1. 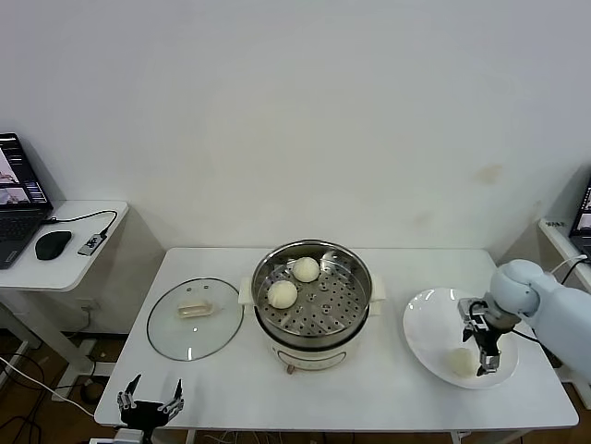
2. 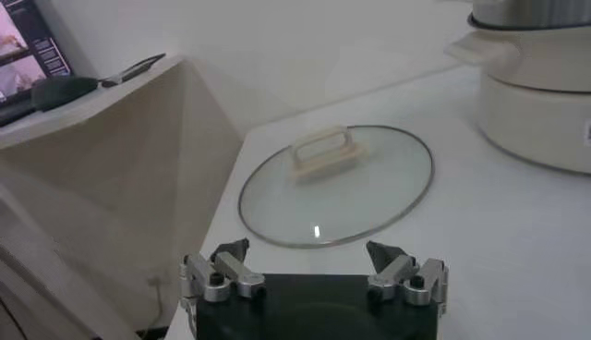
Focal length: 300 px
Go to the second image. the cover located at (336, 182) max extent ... 10.7 inches
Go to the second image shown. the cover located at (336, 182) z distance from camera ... 16.7 inches
